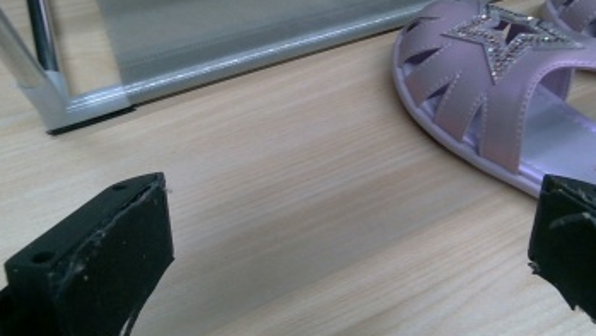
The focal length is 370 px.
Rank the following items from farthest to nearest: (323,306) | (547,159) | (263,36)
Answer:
1. (263,36)
2. (547,159)
3. (323,306)

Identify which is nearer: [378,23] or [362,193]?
[362,193]

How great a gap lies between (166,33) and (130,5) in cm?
3.1

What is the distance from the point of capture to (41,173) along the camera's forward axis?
0.16 metres

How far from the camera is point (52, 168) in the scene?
0.538ft

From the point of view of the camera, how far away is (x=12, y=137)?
0.17 meters

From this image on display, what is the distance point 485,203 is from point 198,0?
0.19 m

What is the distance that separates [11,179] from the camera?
0.16m

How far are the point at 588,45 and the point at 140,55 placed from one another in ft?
0.66

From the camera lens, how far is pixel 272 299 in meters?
0.14

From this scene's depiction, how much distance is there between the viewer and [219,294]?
14.3 cm

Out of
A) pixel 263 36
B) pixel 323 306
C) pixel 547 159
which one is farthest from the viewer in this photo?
pixel 263 36

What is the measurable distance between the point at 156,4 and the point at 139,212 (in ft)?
0.57

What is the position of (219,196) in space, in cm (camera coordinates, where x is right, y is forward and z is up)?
(-3.4, 16.2, -1.2)

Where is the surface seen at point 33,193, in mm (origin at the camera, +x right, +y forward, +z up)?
(-109, 158, -11)

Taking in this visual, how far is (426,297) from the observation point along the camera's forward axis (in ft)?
0.47

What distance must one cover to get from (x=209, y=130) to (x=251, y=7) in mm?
84

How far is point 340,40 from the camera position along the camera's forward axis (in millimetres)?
202

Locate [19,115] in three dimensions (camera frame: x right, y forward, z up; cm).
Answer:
(-12.8, 17.5, 2.4)

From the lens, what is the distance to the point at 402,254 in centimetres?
15.3

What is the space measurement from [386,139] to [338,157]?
2.7 centimetres

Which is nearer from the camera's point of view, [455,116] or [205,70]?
[455,116]

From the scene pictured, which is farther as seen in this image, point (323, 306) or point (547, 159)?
point (547, 159)
